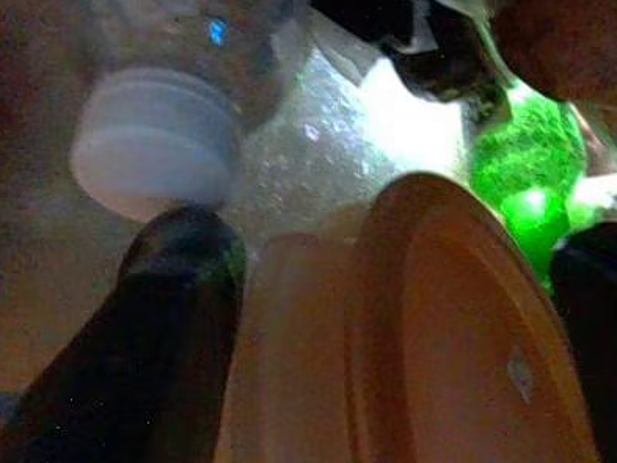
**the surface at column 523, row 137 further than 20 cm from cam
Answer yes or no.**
yes

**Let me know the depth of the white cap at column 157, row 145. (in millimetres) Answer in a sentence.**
The distance between the lens and the white cap at column 157, row 145 is 103 mm.

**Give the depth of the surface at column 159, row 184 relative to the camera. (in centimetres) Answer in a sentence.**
The camera is separated from the surface at column 159, row 184 by 10.6 cm.

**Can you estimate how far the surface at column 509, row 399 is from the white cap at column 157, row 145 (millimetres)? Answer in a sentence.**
Measured point to point, the white cap at column 157, row 145 and the surface at column 509, row 399 are 142 mm apart.

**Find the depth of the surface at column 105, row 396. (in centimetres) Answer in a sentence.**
The surface at column 105, row 396 has a depth from the camera of 6.3 cm.

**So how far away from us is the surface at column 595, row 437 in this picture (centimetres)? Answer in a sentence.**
In camera coordinates, the surface at column 595, row 437 has a depth of 8.5 cm.

